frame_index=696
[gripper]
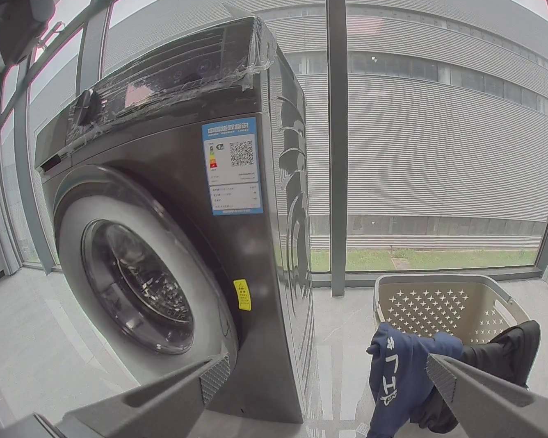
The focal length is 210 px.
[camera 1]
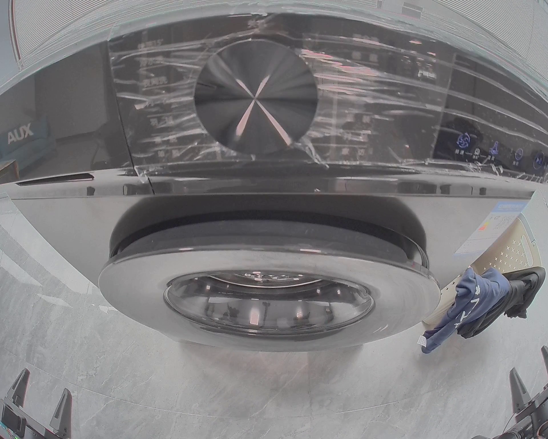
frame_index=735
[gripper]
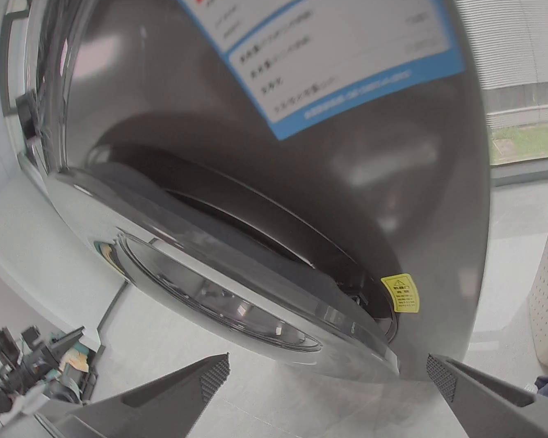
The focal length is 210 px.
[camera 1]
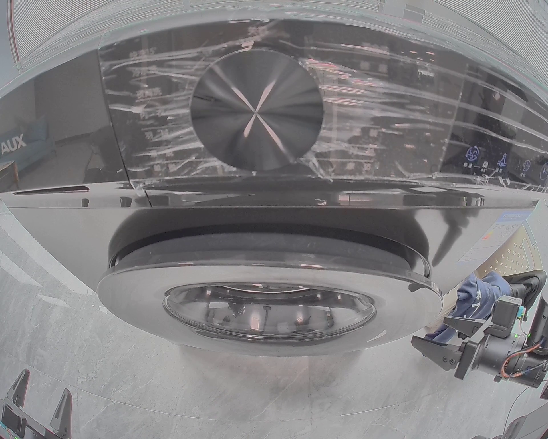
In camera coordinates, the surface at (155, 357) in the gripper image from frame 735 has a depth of 48 inches.
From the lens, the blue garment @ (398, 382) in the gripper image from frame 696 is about 11 inches away.
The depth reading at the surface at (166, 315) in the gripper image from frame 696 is 19 inches.
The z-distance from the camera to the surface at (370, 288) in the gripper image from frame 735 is 5 inches.
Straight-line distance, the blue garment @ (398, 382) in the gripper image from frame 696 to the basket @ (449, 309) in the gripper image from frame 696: 15 inches.
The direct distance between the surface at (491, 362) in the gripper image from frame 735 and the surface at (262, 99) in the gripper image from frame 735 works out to 25 inches.
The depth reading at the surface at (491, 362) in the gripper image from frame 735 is 10 inches.
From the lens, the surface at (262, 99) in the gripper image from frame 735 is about 3 inches away.
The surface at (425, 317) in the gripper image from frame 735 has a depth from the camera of 5 inches.
